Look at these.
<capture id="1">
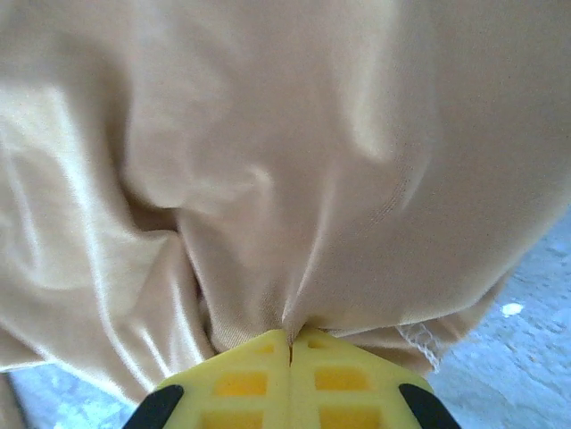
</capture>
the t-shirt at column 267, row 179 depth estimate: 10.7 centimeters
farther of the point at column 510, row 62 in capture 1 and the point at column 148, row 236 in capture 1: the point at column 148, row 236 in capture 1
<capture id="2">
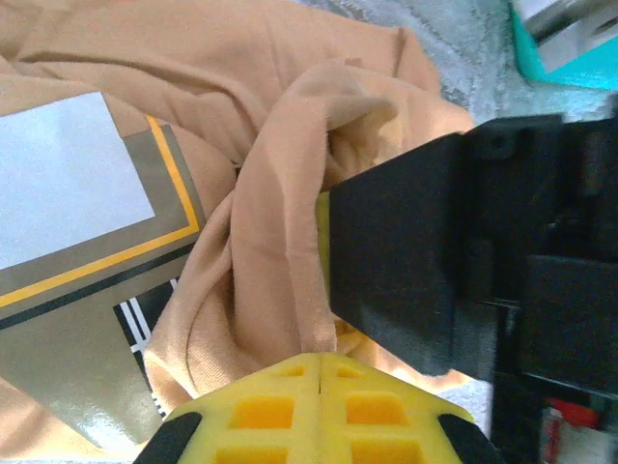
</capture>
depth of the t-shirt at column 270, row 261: 10.6 centimeters
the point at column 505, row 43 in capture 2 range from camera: 31.1 centimeters
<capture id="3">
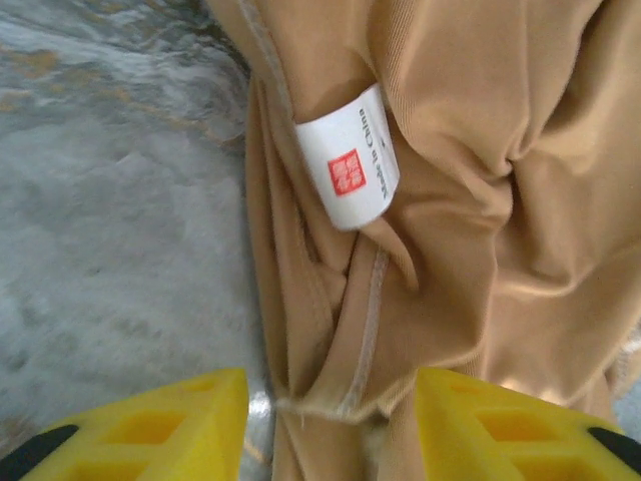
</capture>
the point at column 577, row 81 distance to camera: 11.7 centimeters
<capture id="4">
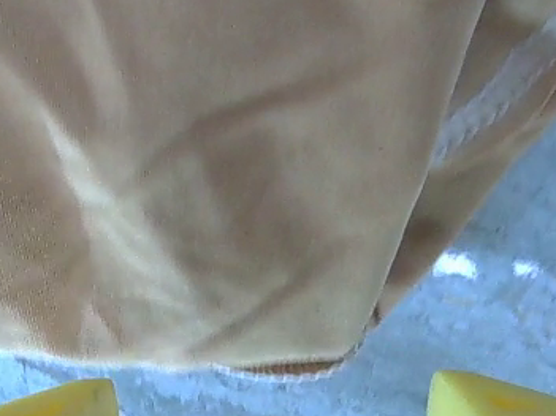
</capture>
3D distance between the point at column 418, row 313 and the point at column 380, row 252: 2.8 centimeters
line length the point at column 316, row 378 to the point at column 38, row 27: 9.1 centimeters
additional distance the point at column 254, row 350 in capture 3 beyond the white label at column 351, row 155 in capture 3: 2.6 centimeters
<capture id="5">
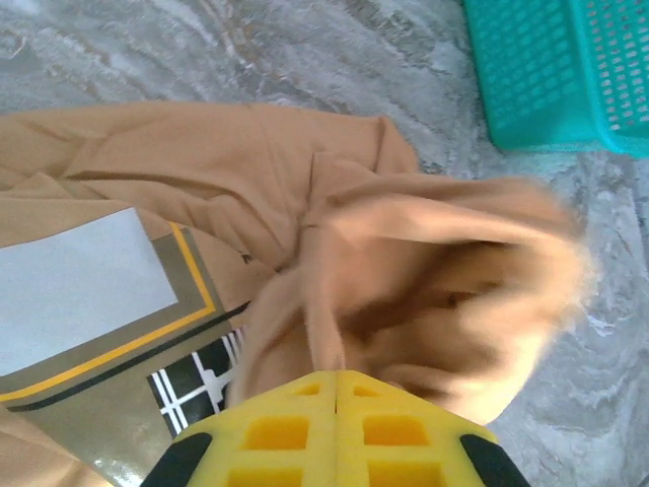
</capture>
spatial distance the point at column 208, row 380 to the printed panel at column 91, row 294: 5.7 centimeters
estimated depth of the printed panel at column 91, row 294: 14.9 centimeters
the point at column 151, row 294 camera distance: 15.8 centimeters
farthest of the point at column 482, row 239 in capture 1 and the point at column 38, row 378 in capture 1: the point at column 38, row 378 in capture 1
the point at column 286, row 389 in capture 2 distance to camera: 7.2 centimeters
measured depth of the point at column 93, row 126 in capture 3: 8.7 centimeters
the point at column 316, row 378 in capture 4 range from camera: 13.8 centimeters
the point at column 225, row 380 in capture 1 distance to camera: 7.0 centimeters
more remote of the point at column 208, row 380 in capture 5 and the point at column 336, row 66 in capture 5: the point at column 336, row 66 in capture 5
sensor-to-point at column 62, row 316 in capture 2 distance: 11.2 centimeters
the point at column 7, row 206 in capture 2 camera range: 10.5 centimeters
